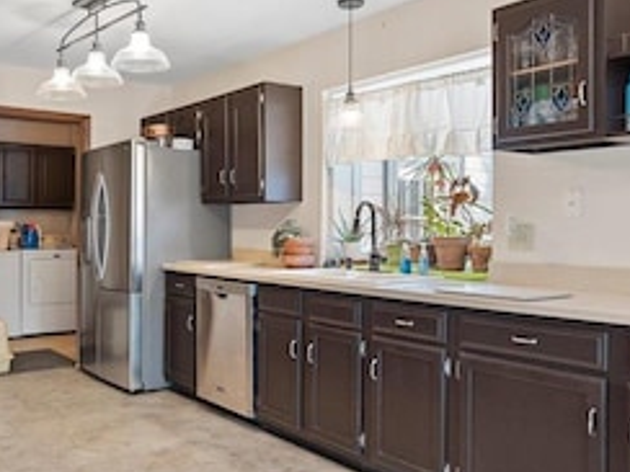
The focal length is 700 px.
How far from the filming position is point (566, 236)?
126 inches

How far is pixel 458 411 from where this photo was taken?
2.81 m

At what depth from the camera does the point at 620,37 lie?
2.84 m

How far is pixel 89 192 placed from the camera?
499cm

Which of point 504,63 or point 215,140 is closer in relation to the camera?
point 504,63

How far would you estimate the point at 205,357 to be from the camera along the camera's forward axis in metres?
4.29

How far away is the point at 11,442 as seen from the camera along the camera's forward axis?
3505 mm

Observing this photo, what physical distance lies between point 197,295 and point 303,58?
1.70 metres

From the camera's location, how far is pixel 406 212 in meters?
4.15

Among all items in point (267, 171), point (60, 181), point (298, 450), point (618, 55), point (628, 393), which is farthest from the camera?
point (60, 181)

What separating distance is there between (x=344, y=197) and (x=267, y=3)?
1302 millimetres

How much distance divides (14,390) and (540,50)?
3838 millimetres

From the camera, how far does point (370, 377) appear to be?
3.19 metres

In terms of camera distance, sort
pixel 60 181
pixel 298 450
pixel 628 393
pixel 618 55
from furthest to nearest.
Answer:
pixel 60 181 → pixel 298 450 → pixel 618 55 → pixel 628 393

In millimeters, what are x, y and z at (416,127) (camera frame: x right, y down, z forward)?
(522, -588, 3936)

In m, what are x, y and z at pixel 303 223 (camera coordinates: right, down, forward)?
(-0.11, -0.08, 4.63)

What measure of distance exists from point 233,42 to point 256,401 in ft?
7.60

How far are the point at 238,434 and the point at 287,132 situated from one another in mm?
1934

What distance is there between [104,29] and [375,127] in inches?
69.0

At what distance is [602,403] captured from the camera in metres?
2.38

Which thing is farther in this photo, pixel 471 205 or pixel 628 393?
pixel 471 205

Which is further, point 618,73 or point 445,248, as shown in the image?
point 445,248

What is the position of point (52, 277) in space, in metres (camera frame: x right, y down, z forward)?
(-2.68, 0.42, 6.77)
